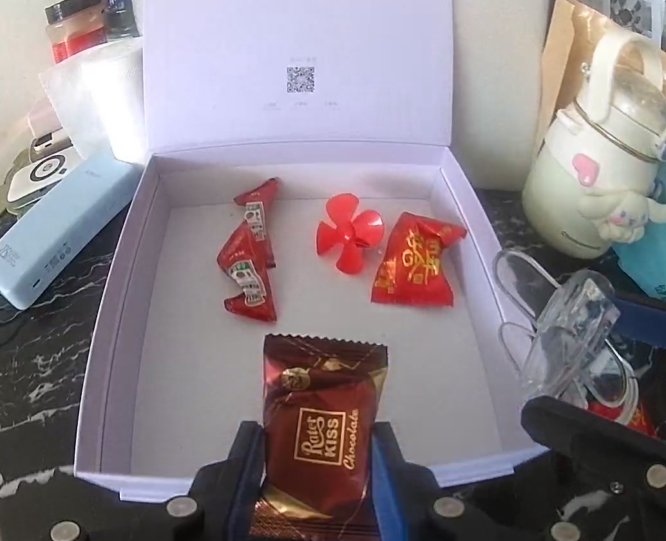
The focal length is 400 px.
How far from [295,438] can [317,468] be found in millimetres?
11

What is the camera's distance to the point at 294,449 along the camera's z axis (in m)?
0.108

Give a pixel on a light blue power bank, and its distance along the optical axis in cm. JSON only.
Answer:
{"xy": [59, 233], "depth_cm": 25.1}

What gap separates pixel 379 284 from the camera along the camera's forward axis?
0.258 m

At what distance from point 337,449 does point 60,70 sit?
0.354m

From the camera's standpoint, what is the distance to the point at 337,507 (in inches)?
3.95

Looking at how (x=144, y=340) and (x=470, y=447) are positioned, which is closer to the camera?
(x=470, y=447)

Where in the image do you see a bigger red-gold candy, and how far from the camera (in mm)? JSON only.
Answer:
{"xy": [413, 265], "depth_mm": 252}

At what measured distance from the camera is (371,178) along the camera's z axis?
304 mm

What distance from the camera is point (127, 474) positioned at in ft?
0.561

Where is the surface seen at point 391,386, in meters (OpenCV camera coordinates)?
(0.035, 0.067, 0.222)

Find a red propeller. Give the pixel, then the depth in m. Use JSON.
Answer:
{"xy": [349, 233], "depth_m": 0.261}

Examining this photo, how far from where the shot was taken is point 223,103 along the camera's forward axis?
10.03 inches

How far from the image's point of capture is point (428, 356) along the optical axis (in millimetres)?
235

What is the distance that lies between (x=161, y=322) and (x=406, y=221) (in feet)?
0.580

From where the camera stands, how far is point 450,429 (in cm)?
20.7

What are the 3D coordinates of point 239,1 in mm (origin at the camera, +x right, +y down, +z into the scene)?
(-62, -194, 228)

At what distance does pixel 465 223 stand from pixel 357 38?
0.151 m

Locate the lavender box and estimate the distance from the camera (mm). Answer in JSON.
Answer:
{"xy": [107, 323], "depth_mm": 182}

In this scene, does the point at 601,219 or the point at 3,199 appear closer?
the point at 601,219
